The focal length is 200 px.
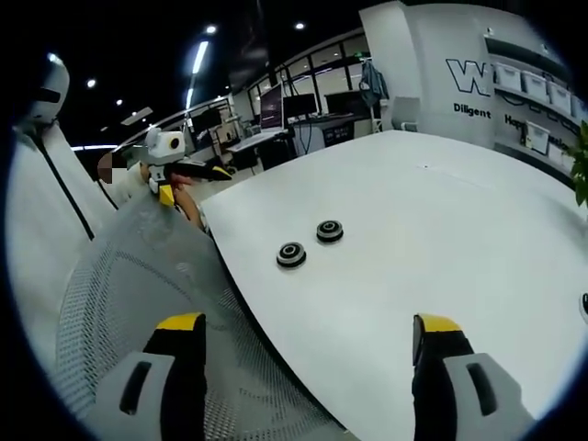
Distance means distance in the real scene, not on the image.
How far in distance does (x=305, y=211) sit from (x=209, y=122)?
3740mm

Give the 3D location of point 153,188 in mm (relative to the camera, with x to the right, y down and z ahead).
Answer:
(-261, -65, 262)

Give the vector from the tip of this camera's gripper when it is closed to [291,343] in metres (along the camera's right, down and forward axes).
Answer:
(-0.017, 0.067, 0.060)

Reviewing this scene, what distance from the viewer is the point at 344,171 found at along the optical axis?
0.556 m

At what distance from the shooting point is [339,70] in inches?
113.57

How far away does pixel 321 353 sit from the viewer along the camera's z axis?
17.0cm

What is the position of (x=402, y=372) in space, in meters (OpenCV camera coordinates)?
(0.095, 0.141, 0.128)

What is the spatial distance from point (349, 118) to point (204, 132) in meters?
2.880

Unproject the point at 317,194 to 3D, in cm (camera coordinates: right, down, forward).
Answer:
(3.4, -7.6, 46.3)

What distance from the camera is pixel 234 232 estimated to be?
0.399m

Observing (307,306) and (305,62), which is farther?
(305,62)

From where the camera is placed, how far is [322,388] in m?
0.137

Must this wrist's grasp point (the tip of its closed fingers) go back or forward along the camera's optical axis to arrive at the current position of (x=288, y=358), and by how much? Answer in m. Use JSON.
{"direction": "forward", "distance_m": 0.045}

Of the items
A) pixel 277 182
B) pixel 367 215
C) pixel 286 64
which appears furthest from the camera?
pixel 286 64

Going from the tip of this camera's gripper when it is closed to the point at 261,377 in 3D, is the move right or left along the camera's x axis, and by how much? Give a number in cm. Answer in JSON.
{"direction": "left", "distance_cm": 4.8}

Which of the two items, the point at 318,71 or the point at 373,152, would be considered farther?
the point at 318,71

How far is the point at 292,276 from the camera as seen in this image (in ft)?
0.882

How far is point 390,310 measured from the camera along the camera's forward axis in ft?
0.625

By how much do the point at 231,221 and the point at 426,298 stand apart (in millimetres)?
418

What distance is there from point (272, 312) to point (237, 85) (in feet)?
3.810

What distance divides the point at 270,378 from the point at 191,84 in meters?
5.192

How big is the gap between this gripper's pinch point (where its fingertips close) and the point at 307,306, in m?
0.104

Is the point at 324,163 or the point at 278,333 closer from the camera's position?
the point at 278,333

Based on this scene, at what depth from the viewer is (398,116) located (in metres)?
1.954

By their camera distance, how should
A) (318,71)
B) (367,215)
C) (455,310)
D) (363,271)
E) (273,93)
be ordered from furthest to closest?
1. (318,71)
2. (273,93)
3. (367,215)
4. (363,271)
5. (455,310)

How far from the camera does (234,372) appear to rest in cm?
14.6

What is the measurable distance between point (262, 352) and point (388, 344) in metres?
0.144
